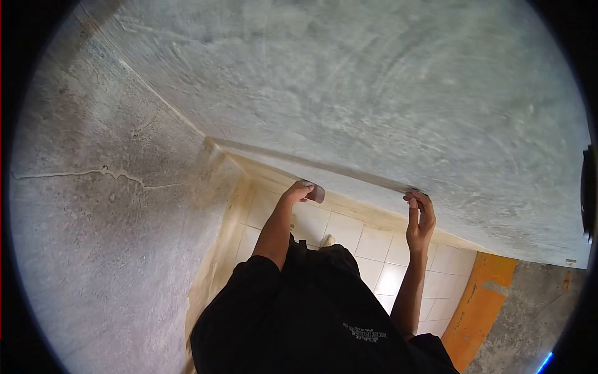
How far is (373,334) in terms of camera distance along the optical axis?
0.727ft

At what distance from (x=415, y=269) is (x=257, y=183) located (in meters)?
1.255

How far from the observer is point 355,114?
184 millimetres

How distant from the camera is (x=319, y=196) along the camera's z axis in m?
0.721

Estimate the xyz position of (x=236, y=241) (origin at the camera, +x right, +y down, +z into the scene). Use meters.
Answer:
(-0.523, 0.368, 1.404)

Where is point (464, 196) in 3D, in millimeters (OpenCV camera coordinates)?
(289, 4, 254)

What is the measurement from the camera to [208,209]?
0.791m

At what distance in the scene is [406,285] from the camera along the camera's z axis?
0.366 metres

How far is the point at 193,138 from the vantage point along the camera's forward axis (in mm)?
470

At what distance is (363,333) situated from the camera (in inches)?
9.03

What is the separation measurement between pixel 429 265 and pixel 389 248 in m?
0.577

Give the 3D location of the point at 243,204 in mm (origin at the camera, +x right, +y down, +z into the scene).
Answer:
(-439, 79, 1370)

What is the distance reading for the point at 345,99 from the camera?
0.163 m

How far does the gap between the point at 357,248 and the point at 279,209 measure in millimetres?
1161

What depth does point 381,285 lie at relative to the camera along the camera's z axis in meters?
1.484
